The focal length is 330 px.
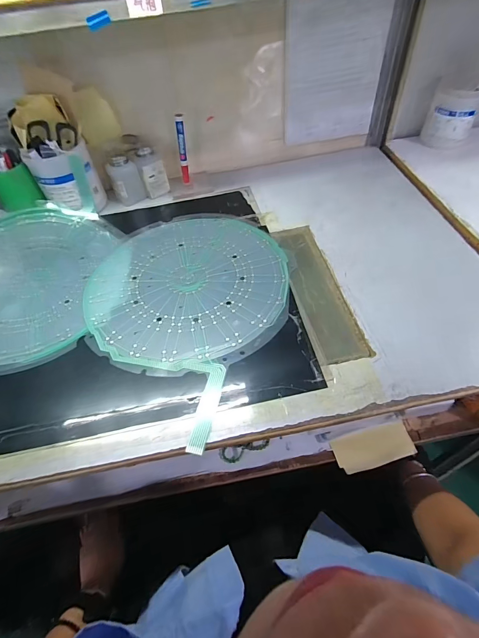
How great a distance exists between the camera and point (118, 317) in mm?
531

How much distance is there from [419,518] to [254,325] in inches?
13.90

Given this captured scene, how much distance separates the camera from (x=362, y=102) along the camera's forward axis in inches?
28.65

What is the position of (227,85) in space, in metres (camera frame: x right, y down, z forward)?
(-0.023, -0.468, 0.670)

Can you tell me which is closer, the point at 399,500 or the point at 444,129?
the point at 399,500

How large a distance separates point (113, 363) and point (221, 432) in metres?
0.190

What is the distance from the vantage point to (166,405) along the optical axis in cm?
43.4

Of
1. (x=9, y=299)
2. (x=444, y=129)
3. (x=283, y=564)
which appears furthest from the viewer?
(x=444, y=129)

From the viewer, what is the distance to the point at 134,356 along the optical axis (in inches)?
18.99

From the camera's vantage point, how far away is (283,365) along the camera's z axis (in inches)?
17.99

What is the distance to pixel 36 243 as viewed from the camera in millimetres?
650

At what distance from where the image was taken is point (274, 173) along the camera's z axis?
767 millimetres

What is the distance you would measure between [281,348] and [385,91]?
2.077 ft

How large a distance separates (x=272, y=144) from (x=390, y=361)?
1.873ft

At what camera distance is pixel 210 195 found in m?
0.736

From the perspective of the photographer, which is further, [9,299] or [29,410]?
[9,299]

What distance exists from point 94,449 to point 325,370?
305 millimetres

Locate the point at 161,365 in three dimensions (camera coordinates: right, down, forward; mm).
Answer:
(-109, 65, 469)

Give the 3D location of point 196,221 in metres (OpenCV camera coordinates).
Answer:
(-0.088, -0.199, 0.678)

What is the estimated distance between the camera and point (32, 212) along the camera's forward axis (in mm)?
677

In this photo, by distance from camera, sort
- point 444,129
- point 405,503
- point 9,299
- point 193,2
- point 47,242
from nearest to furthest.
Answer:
1. point 193,2
2. point 405,503
3. point 9,299
4. point 47,242
5. point 444,129

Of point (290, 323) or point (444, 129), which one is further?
point (444, 129)

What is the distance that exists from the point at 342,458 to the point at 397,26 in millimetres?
796
